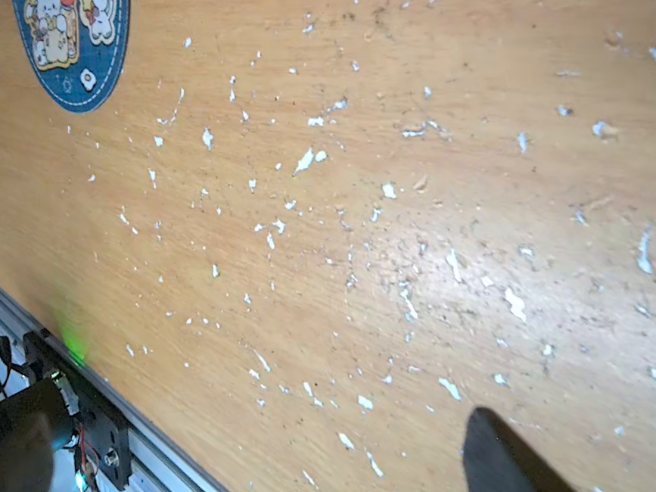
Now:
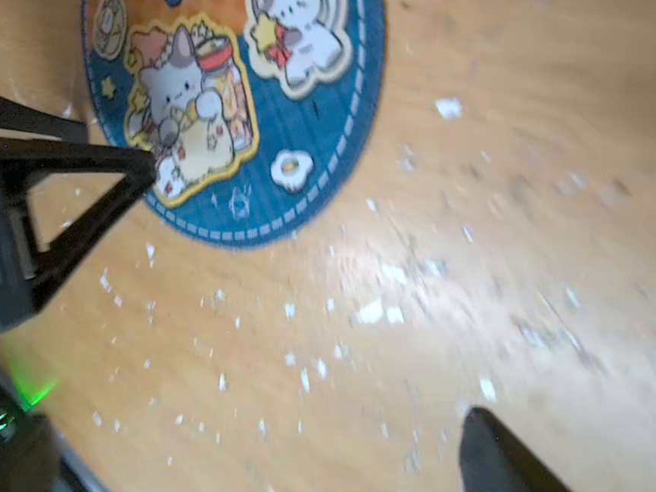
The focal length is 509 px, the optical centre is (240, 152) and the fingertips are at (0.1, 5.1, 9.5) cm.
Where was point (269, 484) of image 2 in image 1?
[259, 350]
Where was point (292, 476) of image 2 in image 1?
[273, 334]
